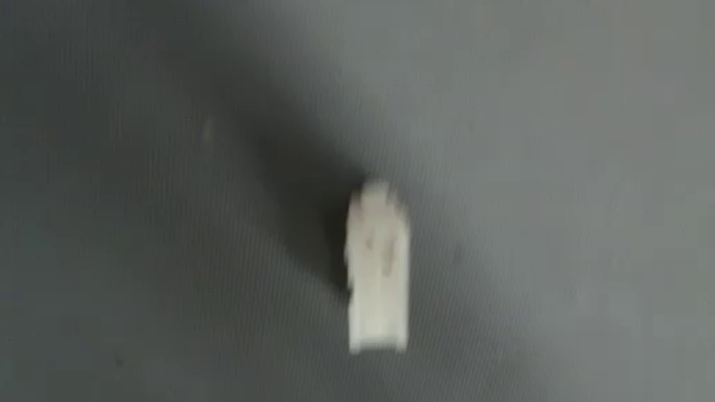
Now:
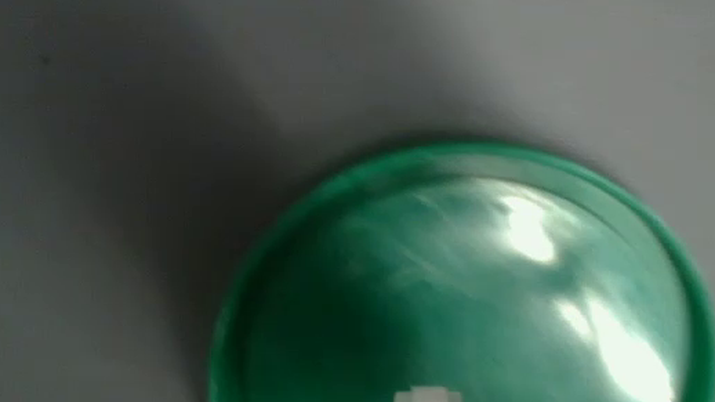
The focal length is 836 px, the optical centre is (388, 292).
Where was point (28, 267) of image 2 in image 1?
out of view
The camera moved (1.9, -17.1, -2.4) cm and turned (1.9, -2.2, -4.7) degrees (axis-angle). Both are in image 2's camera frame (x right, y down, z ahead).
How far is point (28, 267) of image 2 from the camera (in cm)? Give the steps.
Match in image 1: out of view, so can't triangulate
Estimated depth ≈ 14.4 cm
